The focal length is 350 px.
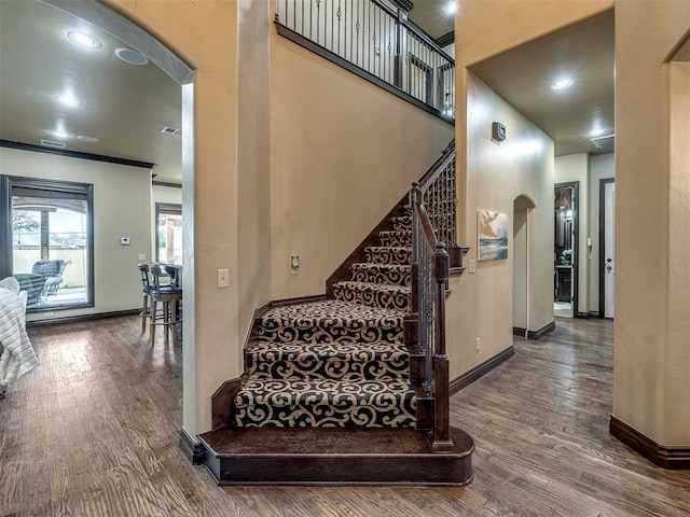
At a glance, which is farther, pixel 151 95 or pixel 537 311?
pixel 537 311

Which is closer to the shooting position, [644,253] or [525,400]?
[644,253]

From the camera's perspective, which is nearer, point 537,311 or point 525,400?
point 525,400

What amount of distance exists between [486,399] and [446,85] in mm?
5949

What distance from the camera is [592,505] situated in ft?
6.19

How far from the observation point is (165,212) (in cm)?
937

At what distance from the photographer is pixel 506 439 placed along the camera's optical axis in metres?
2.54

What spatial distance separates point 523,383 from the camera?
11.7 ft

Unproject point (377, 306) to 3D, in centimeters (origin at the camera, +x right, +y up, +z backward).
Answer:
(34, -50, -362)

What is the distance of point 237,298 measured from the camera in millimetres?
2459

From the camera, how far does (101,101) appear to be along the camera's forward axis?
14.1 feet

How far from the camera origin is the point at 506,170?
4.22 m

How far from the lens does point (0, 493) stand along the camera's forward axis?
1.99 meters

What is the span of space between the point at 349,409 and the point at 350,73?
3.96 metres

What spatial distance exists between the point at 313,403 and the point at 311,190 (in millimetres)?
2357

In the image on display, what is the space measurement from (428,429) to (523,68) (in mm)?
3393

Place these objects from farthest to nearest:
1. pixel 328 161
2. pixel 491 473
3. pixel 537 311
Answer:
pixel 537 311 > pixel 328 161 > pixel 491 473

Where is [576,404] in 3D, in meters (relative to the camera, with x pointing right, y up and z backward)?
(2.04, -1.29, -3.08)

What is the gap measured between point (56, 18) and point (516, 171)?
15.9 feet

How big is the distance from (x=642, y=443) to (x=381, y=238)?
3160 millimetres

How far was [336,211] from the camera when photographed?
13.9 ft

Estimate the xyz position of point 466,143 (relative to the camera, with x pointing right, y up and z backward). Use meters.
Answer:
(1.18, 1.12, -3.41)

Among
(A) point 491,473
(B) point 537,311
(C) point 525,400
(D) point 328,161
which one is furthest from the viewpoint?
(B) point 537,311
